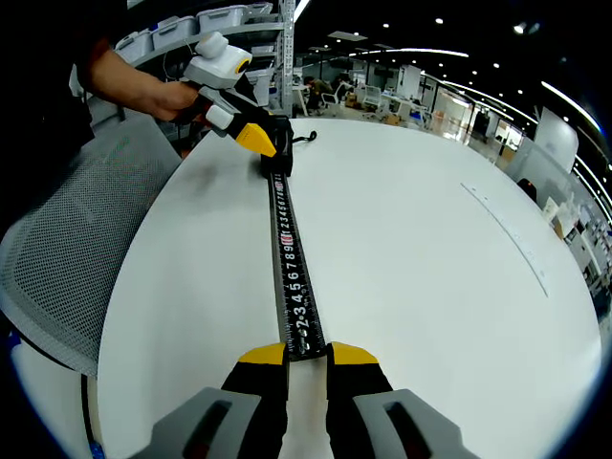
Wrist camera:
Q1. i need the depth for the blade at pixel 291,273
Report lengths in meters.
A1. approximately 0.154 m

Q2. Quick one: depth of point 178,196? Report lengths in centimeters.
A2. approximately 24.5 cm

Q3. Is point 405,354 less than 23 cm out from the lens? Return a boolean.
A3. true

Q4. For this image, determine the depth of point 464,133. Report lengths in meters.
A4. approximately 3.284 m

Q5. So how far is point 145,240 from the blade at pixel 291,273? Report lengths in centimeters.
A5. approximately 18.4 cm

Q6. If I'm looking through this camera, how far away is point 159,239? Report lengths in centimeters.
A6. approximately 18.6 cm

